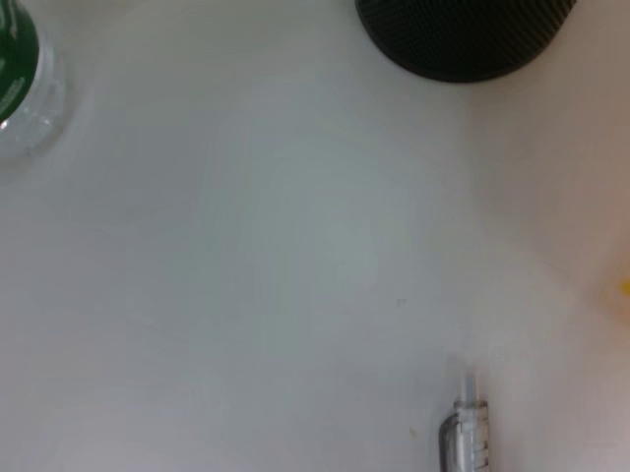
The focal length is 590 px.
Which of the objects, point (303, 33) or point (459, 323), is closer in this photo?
point (459, 323)

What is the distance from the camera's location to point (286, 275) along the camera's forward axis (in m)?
0.207

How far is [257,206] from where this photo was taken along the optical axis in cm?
21.2

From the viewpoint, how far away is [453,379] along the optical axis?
197 millimetres

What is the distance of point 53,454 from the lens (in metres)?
0.200

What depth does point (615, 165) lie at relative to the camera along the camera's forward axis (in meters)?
0.206

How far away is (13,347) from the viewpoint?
20.8cm

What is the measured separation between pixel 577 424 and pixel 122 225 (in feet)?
0.547

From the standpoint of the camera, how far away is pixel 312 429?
7.74 inches

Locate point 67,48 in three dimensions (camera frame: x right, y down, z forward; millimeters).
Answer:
(-96, -72, 228)

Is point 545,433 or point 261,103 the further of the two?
point 261,103

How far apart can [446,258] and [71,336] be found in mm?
132

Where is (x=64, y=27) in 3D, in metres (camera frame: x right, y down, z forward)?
(-0.098, -0.080, 0.230)

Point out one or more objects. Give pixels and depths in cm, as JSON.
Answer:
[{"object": "pen holder", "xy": [463, 33], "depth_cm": 18.8}]

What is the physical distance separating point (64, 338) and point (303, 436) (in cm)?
8.9

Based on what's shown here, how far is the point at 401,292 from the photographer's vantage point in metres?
0.203

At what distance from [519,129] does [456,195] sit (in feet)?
0.107
